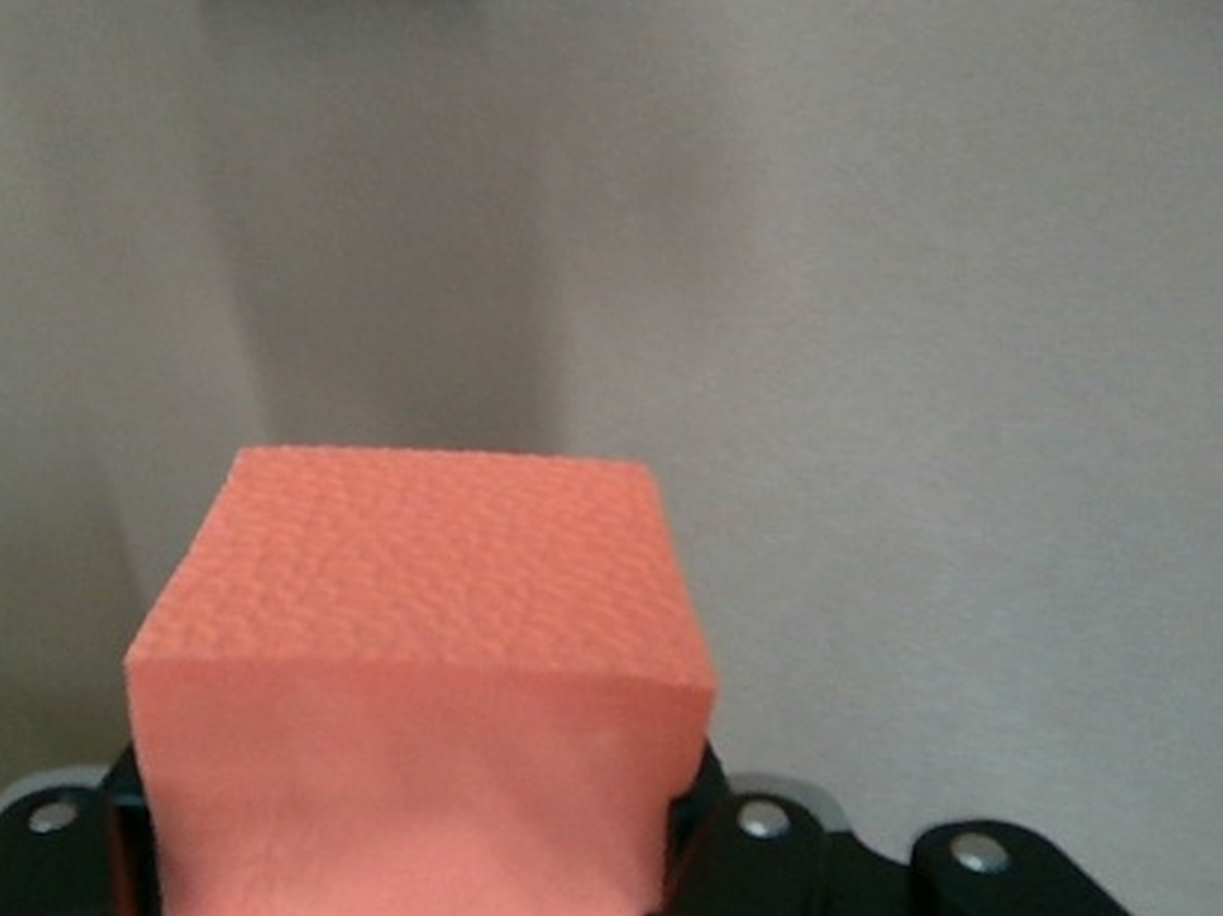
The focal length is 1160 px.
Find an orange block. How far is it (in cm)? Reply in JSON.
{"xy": [419, 675], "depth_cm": 11.5}
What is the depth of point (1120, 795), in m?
0.243
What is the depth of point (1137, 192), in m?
0.221
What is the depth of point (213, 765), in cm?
11.7
